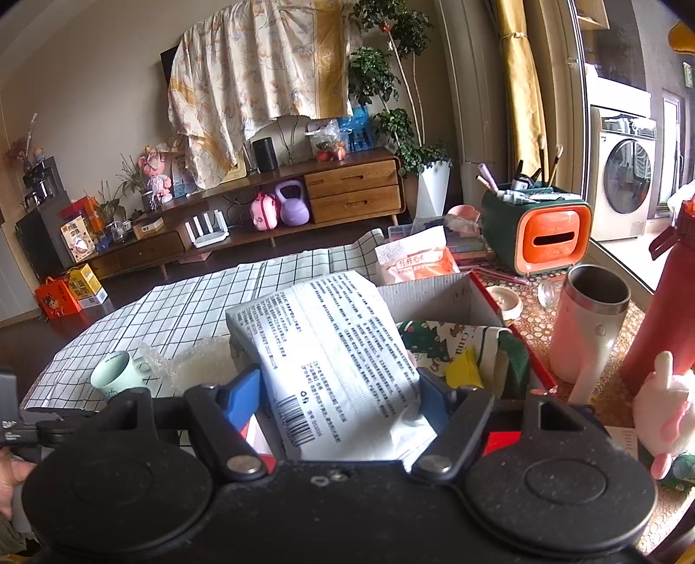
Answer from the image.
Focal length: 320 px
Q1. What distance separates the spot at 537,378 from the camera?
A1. 0.239 meters

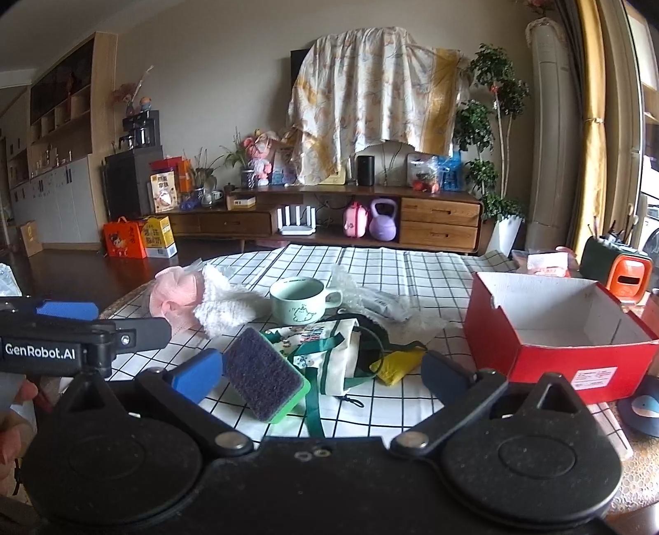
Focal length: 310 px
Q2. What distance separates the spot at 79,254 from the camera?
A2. 2.403 meters

